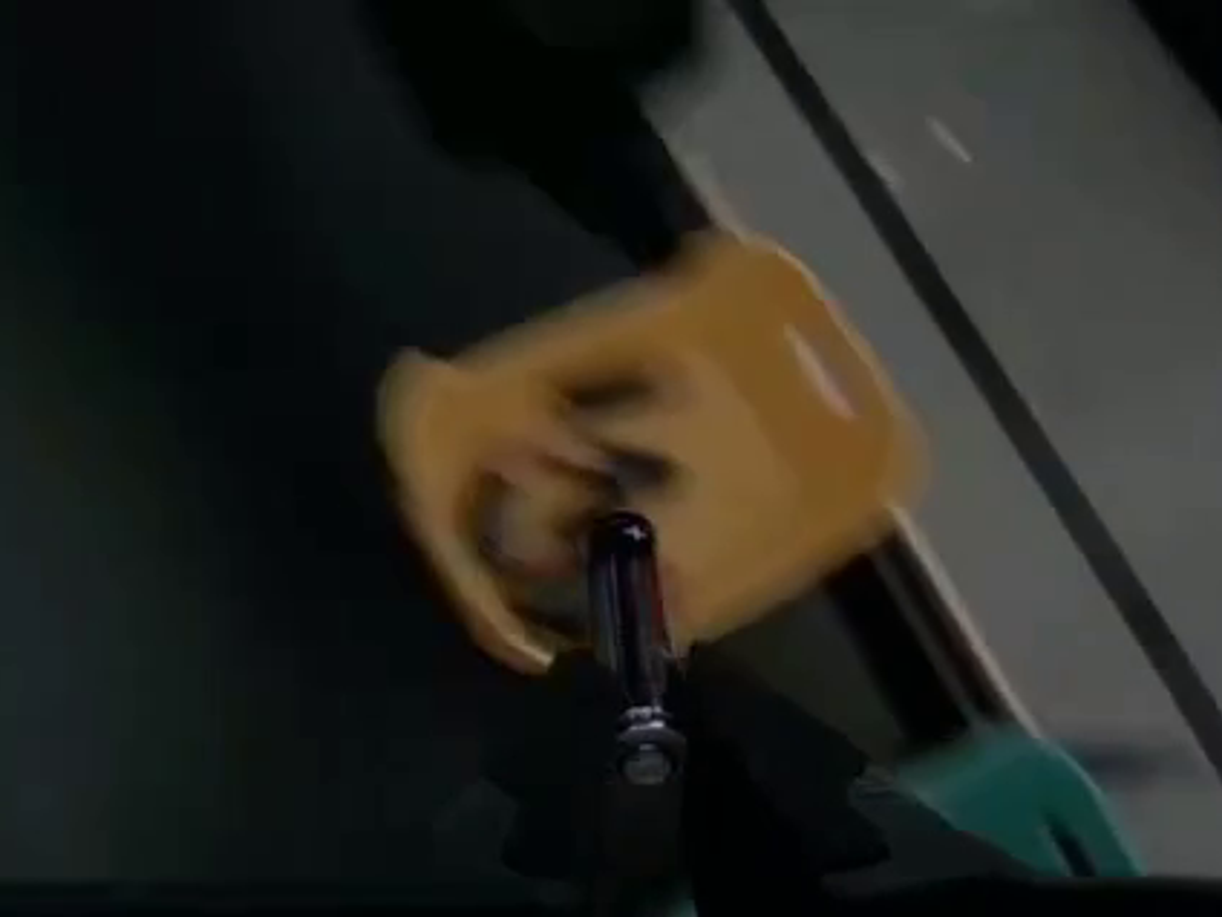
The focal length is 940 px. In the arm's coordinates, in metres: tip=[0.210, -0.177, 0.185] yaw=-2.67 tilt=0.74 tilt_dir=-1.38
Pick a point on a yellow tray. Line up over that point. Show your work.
Yellow tray: pixel (776, 422)
Going straight down, the gripper lands at: (411, 794)
Offset right in the image: about 0.124 m
Offset up in the image: about 0.130 m
Image right, in the arm's axes = (cos(yaw), sin(yaw)) = (cos(-2.67), sin(-2.67)) = (-0.891, -0.454)
Image up, in the arm's axes = (-sin(yaw), cos(yaw)) = (0.454, -0.891)
Move = offset right * image right + offset up * image up = 0.124 * (-0.891, -0.454) + 0.130 * (0.454, -0.891) = (-0.051, -0.172) m
New position = tip + move = (0.210, -0.177) + (-0.051, -0.172) = (0.159, -0.349) m
Distance to move = sqrt((-0.051)^2 + (-0.172)^2) = 0.179 m
Lined up already (within 0.02 m)? 0.179 >= 0.02, so no
